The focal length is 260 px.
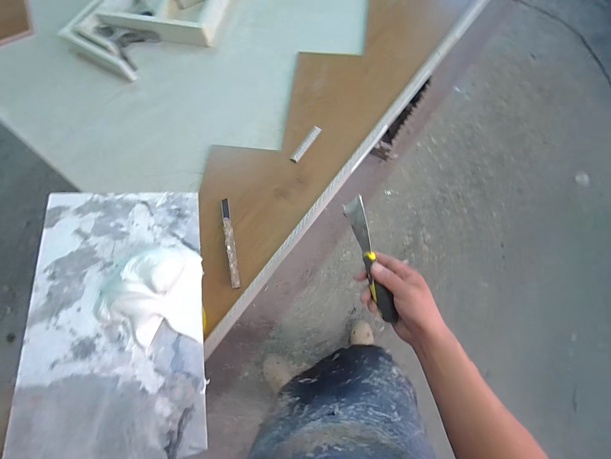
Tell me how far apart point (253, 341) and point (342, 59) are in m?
1.26

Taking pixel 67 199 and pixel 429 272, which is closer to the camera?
pixel 67 199

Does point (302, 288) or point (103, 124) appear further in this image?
point (302, 288)

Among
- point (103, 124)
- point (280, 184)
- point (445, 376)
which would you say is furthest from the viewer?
point (103, 124)

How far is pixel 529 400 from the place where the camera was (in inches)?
52.47

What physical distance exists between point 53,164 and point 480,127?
6.455 feet

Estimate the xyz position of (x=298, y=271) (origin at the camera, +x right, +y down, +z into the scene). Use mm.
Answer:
(-38, 224, 1391)

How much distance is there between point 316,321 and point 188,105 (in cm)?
111.6

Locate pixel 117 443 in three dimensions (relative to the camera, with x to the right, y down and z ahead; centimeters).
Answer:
(-16.6, 19.0, 22.9)

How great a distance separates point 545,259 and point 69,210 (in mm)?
1934

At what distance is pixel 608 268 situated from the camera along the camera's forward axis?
4.440 feet

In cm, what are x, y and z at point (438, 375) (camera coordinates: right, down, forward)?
(17.7, 19.4, 34.5)

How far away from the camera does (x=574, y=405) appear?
1.25 metres

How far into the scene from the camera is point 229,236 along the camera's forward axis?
1.707 feet

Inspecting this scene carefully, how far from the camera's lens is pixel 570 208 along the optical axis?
1.46m

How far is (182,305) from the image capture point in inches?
10.90

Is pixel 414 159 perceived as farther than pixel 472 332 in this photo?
Yes

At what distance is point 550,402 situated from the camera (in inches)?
50.96

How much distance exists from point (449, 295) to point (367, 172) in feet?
2.58

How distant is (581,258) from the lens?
1.39 m

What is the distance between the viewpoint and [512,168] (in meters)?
1.54

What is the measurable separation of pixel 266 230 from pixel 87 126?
0.51 m

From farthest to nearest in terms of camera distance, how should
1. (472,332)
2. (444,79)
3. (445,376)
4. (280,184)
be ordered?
(444,79), (472,332), (280,184), (445,376)
